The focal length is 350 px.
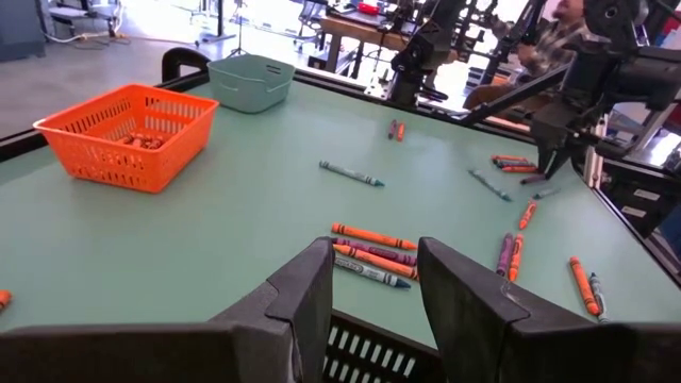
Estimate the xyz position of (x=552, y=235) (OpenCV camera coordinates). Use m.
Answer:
(0.276, 0.054, 0.452)

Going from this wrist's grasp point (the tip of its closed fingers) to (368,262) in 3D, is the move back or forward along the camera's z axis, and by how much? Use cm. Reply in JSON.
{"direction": "forward", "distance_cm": 23.0}

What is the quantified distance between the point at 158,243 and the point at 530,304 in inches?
12.54

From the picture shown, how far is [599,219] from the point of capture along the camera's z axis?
1.688ft

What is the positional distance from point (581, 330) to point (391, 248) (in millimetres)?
330

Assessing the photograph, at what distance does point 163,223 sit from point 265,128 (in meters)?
0.256

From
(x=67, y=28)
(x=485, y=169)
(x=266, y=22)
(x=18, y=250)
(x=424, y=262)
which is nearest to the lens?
(x=424, y=262)

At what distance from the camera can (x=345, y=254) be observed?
0.343 meters

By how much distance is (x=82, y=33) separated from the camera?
304.9 cm

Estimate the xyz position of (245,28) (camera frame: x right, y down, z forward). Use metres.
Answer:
(-1.088, -1.843, 3.785)

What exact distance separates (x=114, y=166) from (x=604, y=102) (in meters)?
0.611

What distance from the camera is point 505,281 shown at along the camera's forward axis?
75 millimetres

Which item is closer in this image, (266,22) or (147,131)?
(147,131)

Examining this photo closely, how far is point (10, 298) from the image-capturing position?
0.770 feet

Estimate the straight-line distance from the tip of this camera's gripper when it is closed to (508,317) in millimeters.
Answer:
53

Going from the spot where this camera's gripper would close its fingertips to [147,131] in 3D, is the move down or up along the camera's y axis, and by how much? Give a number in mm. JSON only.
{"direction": "up", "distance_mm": 102}

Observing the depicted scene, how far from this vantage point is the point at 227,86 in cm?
55.0

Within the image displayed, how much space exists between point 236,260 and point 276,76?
1.509 ft

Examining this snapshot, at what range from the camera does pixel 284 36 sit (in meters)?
3.799

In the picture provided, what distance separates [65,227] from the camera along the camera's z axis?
0.985 feet

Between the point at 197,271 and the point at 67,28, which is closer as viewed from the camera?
the point at 197,271

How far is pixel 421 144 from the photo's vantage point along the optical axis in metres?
0.618

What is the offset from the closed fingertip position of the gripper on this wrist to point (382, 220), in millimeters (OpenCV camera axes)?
(36, 12, 302)

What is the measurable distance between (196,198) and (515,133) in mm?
668

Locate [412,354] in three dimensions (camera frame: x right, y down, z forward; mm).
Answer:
(42, 97, 209)

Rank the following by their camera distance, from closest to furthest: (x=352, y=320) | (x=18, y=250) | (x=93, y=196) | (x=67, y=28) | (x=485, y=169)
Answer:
(x=352, y=320)
(x=18, y=250)
(x=93, y=196)
(x=485, y=169)
(x=67, y=28)

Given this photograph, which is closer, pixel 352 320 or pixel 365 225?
pixel 352 320
